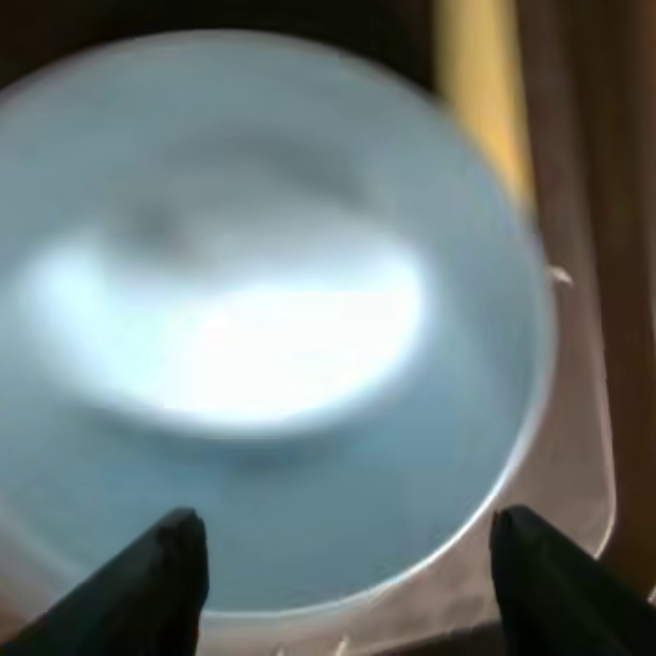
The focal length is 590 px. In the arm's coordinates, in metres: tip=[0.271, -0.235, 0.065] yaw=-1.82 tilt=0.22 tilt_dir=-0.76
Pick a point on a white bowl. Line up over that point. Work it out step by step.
White bowl: pixel (214, 328)
Going straight down, the gripper lands at: (312, 386)
Error right in the image: about -0.026 m
Error up in the image: about 0.016 m
Image right, in the arm's axes = (cos(yaw), sin(yaw)) = (cos(-1.82), sin(-1.82)) = (-0.247, -0.969)
Image up, in the arm's axes = (-sin(yaw), cos(yaw)) = (0.969, -0.247)
Move = error right * image right + error up * image up = -0.026 * (-0.247, -0.969) + 0.016 * (0.969, -0.247) = (0.022, 0.021) m
Goal = tip + move = (0.271, -0.235) + (0.022, 0.021) = (0.293, -0.214) m
Length of the move = sqrt(0.022^2 + 0.021^2) = 0.030 m
Already lined up (within 0.02 m)? 0.030 >= 0.02, so no
